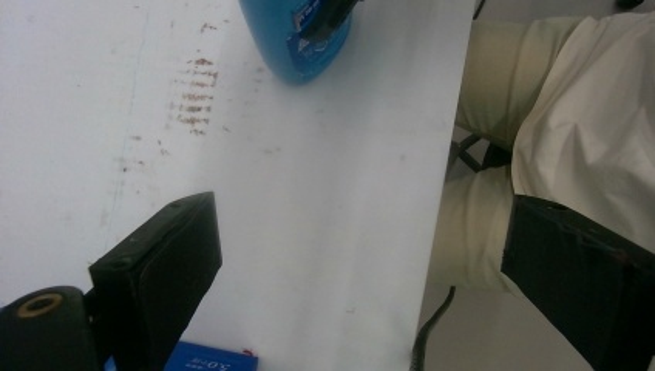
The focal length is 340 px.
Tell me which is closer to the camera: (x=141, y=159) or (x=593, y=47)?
(x=141, y=159)

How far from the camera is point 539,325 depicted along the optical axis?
3.087 ft

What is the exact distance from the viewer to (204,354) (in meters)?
0.29

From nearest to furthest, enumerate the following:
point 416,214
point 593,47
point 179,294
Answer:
point 179,294 < point 416,214 < point 593,47

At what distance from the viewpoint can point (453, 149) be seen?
838 millimetres

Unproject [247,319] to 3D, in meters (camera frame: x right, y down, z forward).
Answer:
(-0.073, 0.122, 0.307)

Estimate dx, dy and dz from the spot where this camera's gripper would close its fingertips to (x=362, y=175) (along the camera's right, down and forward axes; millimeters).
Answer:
(22, -17, 193)

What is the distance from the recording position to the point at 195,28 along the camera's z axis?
31.7cm

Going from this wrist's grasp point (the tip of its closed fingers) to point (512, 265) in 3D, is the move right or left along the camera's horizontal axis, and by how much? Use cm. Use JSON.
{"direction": "right", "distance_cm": 4.1}

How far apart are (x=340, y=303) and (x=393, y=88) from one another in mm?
202

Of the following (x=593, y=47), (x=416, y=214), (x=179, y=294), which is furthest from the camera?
(x=593, y=47)

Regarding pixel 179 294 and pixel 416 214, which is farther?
pixel 416 214

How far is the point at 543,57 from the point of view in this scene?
41.6 centimetres

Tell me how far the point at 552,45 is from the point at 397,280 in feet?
1.17

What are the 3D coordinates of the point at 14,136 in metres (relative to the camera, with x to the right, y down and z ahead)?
(-0.303, -0.047, 0.322)

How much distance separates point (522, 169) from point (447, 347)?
2.353ft

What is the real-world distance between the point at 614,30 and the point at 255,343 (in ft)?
1.74

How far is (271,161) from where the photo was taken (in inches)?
12.22

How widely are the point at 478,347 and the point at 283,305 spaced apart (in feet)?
2.83

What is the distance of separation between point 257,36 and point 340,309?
0.23 metres

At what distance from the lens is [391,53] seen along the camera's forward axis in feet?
1.01

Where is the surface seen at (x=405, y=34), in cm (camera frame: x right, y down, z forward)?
(7.2, -13.9, 30.8)

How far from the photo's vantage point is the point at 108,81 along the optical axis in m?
0.32

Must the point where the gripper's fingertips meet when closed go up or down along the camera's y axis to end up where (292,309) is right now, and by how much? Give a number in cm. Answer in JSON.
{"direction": "down", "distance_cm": 10.6}

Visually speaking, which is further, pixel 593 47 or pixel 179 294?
pixel 593 47

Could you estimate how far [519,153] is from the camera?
1.386ft

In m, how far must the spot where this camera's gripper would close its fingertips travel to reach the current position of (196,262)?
0.05
